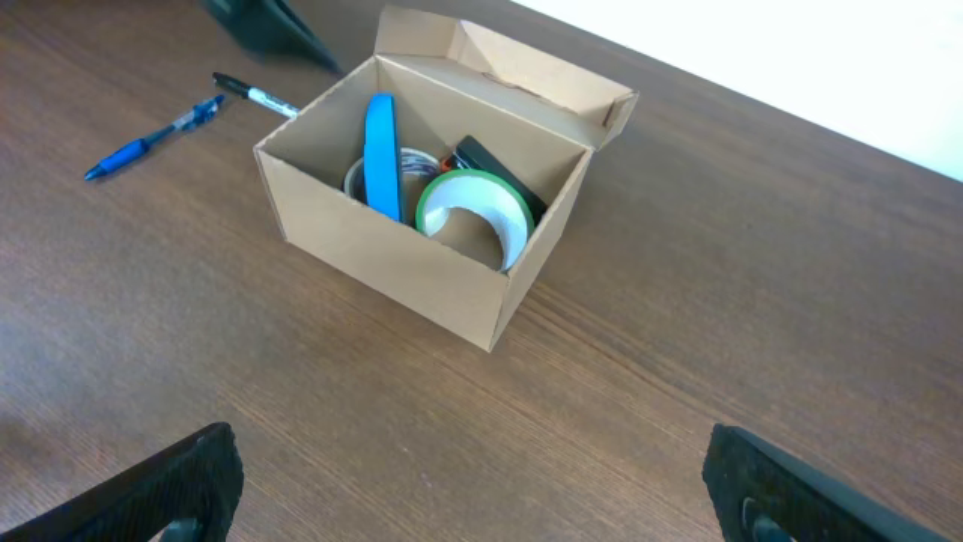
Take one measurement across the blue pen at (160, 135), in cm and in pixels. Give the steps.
Real size ≈ 13.8 cm
Edges: (85, 176), (222, 102)
Size in pixels = √((222 - 85)² + (176 - 102)²) = 156 px
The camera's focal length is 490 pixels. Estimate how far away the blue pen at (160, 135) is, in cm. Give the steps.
Distance = focal length · real size / size in pixels = 490 · 13.8 / 156 = 43.3 cm
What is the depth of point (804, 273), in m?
0.438
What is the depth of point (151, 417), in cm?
31.6
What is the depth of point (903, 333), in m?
0.411
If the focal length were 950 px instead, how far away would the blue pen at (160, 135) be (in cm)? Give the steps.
Distance = focal length · real size / size in pixels = 950 · 13.8 / 156 = 84.0 cm
